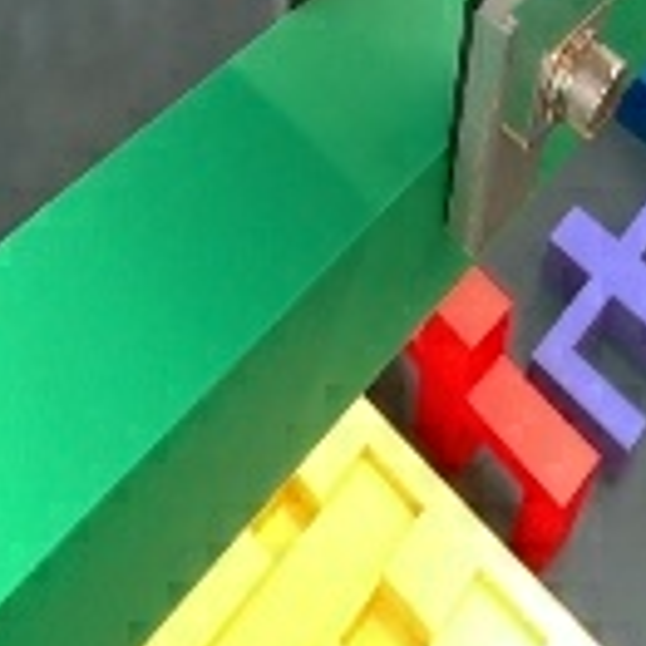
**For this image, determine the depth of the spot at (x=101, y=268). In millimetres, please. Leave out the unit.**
129

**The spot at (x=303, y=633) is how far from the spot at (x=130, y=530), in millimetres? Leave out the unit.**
260

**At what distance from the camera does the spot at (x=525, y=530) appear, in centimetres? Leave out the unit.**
40.3

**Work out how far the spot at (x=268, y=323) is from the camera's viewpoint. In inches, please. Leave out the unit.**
4.9

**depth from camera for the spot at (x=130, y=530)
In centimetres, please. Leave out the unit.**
12.1

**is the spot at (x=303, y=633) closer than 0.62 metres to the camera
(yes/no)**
Yes.

